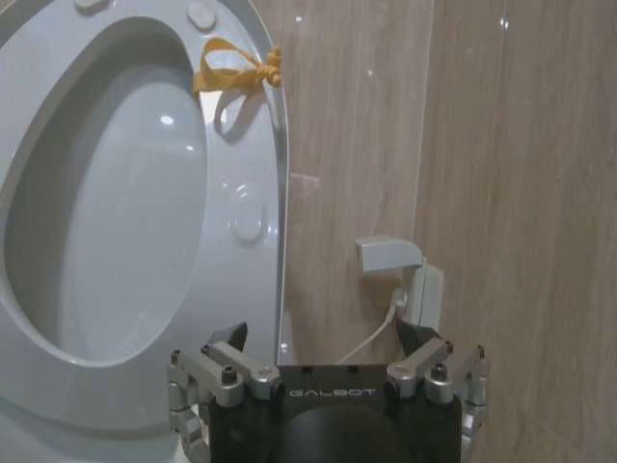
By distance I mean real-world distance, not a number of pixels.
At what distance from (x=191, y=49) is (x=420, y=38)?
54.7 cm

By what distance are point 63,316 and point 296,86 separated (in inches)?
20.23

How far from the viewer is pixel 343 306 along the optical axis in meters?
0.68

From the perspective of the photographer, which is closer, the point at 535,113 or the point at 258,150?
the point at 258,150

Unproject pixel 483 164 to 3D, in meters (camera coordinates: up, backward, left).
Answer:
(0.090, -0.496, -0.272)

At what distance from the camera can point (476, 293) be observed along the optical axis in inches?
18.99

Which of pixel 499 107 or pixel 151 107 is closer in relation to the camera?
pixel 151 107

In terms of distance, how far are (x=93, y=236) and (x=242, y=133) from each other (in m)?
0.22

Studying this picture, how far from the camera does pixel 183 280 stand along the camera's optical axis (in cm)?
38.2

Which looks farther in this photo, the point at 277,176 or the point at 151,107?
the point at 151,107

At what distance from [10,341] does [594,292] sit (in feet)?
1.90

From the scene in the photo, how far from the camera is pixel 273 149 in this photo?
346 mm

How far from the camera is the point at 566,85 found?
13.98 inches

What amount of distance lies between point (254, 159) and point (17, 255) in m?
0.27

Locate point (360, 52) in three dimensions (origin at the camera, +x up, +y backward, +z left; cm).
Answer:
(31.2, -69.3, -10.5)

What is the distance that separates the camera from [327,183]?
681 millimetres

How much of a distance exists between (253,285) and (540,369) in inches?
13.05

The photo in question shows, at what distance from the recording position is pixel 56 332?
37.0 cm

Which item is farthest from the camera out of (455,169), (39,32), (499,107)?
(455,169)

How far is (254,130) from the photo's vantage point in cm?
35.1

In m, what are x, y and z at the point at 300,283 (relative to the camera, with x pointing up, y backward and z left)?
(-0.071, -0.670, 0.027)

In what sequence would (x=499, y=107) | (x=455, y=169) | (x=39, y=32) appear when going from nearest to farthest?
(x=39, y=32)
(x=499, y=107)
(x=455, y=169)

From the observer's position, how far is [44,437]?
347 mm
